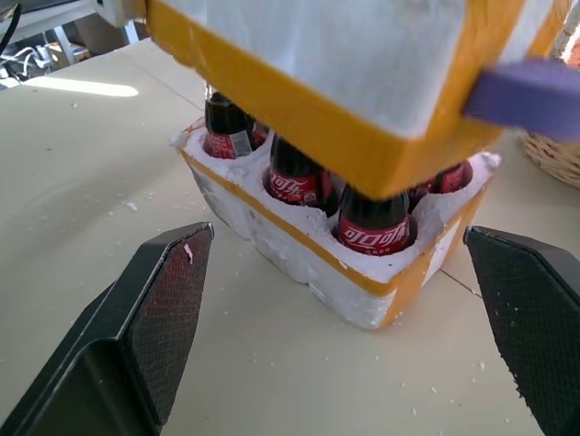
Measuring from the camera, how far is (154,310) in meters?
0.066

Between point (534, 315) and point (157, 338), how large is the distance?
0.241 ft

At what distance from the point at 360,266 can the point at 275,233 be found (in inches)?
3.35

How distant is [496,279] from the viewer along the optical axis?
0.287 feet

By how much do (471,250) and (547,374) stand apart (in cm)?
3.9

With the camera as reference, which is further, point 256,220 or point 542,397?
point 256,220

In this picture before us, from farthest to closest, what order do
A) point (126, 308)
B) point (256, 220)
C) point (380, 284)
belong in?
point (256, 220) → point (380, 284) → point (126, 308)

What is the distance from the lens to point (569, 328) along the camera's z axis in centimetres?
6.5

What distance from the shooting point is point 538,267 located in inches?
2.85

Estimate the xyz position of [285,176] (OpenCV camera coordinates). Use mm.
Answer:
(-3, -32, 278)

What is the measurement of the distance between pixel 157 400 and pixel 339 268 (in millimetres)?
191

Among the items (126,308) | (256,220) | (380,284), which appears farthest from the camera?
(256,220)

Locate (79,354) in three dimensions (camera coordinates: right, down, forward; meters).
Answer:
(-0.031, 0.020, 0.053)

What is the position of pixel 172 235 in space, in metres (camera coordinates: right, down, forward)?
(-0.028, 0.004, 0.087)

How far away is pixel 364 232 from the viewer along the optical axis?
0.780 feet

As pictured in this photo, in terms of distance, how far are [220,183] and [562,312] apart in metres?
0.281

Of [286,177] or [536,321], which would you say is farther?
[286,177]

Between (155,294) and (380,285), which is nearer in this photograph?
(155,294)

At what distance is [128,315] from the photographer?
2.37 inches

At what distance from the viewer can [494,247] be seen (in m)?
0.089

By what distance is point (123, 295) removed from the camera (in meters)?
0.064

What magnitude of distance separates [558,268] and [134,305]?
0.079 meters

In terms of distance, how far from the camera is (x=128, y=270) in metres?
0.071
